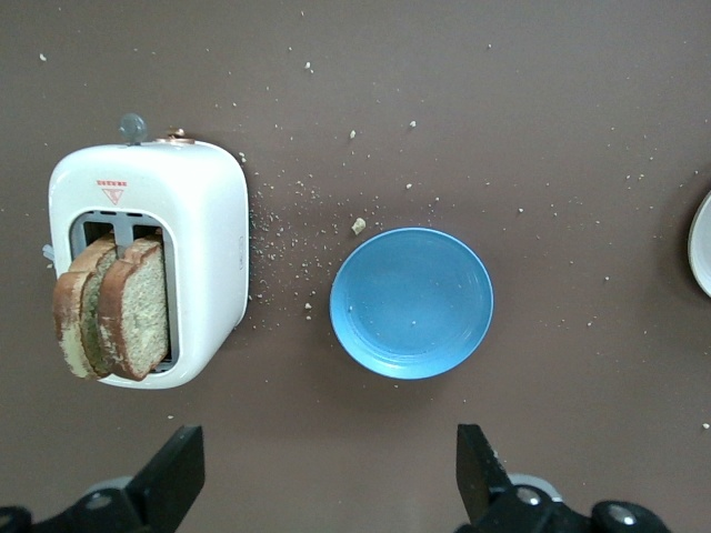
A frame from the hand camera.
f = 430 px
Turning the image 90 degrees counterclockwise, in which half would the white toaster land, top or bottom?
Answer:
Bottom.
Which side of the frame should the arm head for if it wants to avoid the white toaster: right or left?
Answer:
Right.
